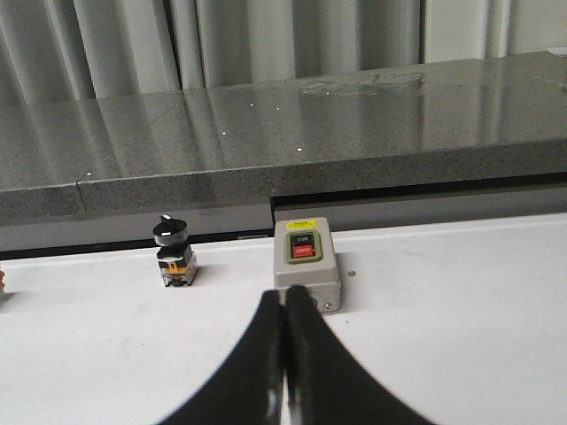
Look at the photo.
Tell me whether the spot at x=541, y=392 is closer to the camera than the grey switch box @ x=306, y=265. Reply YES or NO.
YES
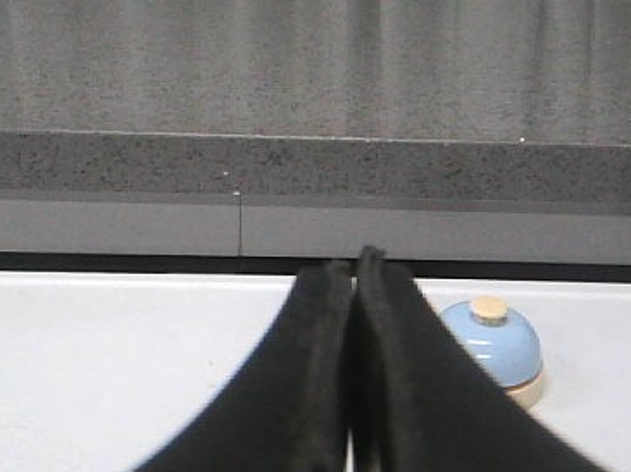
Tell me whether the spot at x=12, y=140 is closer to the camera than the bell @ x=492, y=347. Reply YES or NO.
NO
